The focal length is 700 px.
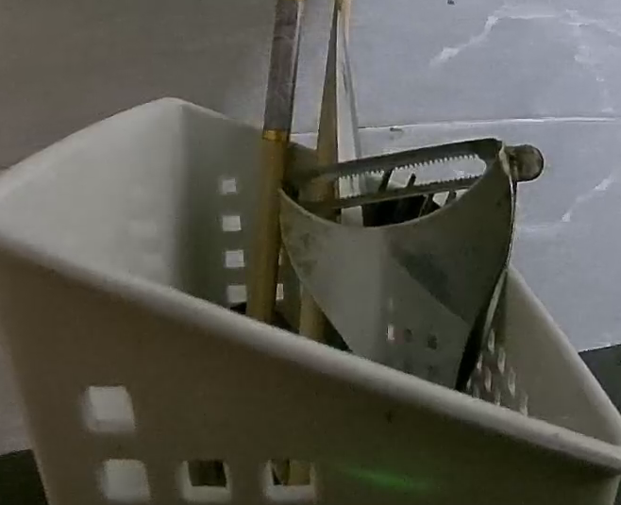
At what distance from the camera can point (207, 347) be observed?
7.0 cm

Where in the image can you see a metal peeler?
[423, 245]

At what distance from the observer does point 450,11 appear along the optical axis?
34.7cm

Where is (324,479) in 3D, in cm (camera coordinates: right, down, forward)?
(0.1, 2.5, 7.4)

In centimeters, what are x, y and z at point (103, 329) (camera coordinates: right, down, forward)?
(-2.1, 0.8, 7.0)

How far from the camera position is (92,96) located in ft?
1.11

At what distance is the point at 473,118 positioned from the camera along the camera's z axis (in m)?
0.37

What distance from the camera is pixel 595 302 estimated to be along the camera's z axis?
0.41 meters

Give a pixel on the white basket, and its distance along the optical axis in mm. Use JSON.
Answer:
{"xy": [233, 435], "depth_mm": 73}

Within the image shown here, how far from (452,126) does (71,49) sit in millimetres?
200

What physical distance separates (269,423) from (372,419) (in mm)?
11

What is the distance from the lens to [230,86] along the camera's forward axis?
1.139 feet

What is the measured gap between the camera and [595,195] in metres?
0.39

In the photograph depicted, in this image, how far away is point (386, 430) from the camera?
71 mm
